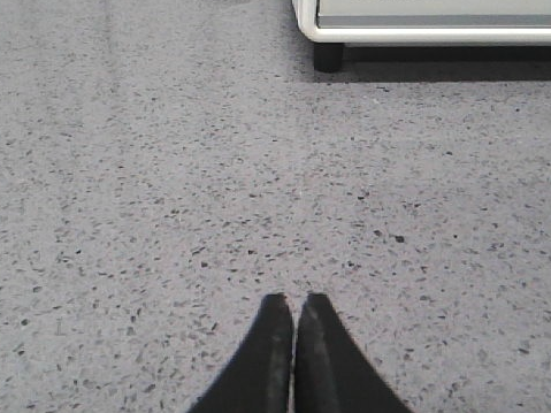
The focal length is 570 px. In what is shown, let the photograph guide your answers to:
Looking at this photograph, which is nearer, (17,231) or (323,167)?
(17,231)

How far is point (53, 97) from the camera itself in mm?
307

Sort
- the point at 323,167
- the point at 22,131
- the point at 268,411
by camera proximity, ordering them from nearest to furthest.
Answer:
1. the point at 268,411
2. the point at 323,167
3. the point at 22,131

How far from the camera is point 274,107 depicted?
0.299 m

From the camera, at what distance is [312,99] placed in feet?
1.002

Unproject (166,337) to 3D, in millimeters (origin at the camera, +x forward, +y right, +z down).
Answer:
(179, -34, 40)

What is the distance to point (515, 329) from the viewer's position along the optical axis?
0.180 m

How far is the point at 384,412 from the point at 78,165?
0.212m

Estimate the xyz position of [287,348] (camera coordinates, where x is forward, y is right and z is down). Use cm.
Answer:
(9.0, 0.2, 2.2)

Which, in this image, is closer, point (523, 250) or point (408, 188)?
point (523, 250)

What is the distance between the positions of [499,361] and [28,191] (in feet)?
0.621

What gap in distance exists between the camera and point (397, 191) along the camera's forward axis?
9.32 inches

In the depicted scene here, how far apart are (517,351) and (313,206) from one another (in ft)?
0.303

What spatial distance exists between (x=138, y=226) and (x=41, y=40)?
8.45 inches

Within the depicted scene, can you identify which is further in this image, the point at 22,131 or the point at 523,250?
the point at 22,131

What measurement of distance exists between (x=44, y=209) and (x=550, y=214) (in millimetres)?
200

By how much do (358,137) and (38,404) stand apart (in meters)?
0.175

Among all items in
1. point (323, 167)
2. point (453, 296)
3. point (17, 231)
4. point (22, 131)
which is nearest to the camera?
point (453, 296)

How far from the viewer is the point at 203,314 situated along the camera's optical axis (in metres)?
0.187

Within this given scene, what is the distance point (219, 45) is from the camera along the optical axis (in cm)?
36.9

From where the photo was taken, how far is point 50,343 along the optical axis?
178mm

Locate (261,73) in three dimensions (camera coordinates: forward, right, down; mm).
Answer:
(334, -8, -79)

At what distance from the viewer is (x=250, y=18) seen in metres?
0.410
